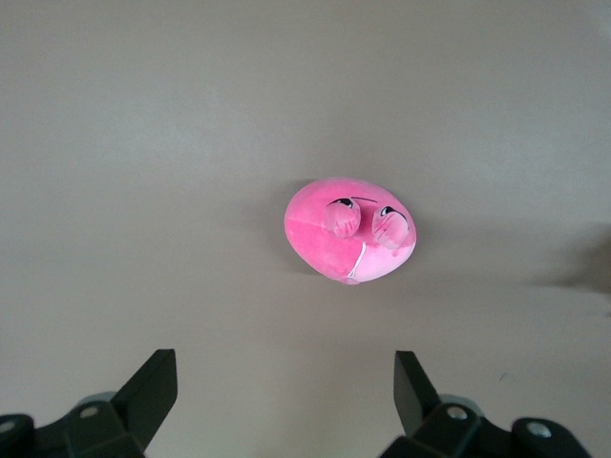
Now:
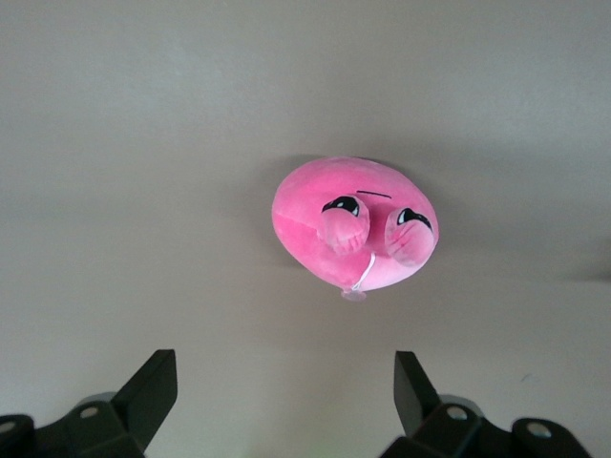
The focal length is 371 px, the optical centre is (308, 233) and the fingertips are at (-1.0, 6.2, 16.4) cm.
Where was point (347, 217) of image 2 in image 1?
[343, 207]
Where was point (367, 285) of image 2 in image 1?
[360, 273]
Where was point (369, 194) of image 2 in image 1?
[361, 199]
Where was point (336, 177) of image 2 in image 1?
[335, 188]
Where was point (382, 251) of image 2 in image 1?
[371, 241]
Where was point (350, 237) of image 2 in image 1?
[346, 222]
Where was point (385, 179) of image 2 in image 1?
[373, 191]
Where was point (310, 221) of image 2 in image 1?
[316, 221]
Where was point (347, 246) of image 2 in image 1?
[344, 229]
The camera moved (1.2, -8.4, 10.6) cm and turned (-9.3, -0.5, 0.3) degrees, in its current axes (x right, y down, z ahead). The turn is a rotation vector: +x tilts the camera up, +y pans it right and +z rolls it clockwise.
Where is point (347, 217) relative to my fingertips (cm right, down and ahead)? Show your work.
In image 1: (343, 207)
Lens distortion: small
With the camera's turn undone = (343, 207) rotated by (9.3, 0.5, -0.3) degrees = (347, 145)
Parallax in y = 145 - 217 = -72 px
Pixels from centre = 145 - 233 = -88 px
Depth = (focal length * move down - pixels from centre * move ahead) / parallax = (371 * (-8.4) - (-88) * 10.6) / (-72) = (-3116.4 - (-932.8)) / (-72) = -2183.6 / (-72) = 30.3 cm
Right of the camera = (x - centre x) * depth / focal length = (347 - 308) * 30.3 / 371 = 3.2 cm
Down from the camera = (y - centre y) * depth / focal length = (217 - 233) * 30.3 / 371 = -1.3 cm
Offset = (right, down, depth) - fingertips = (3.2, -1.3, 30.3) - (-1.0, 6.2, 16.4) = (4.2, -7.5, 13.9) cm
Between the fingers? no
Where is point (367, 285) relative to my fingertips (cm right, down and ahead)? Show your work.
In image 1: (360, 273)
Lens distortion: small
With the camera's turn undone = (360, 273) rotated by (9.3, 0.5, -0.3) degrees = (363, 212)
Parallax in y = 212 - 285 = -73 px
Pixels from centre = 212 - 233 = -21 px
Depth = (focal length * move down - pixels from centre * move ahead) / parallax = (371 * (-8.4) - (-21) * 10.6) / (-73) = (-3116.4 - (-222.6)) / (-73) = -2893.8 / (-73) = 39.6 cm
Right of the camera = (x - centre x) * depth / focal length = (367 - 308) * 39.6 / 371 = 6.3 cm
Down from the camera = (y - centre y) * depth / focal length = (285 - 233) * 39.6 / 371 = 5.6 cm
Offset = (right, down, depth) - fingertips = (6.3, 5.6, 39.6) - (-1.0, 6.2, 16.4) = (7.3, -0.6, 23.2) cm
Between the fingers? no
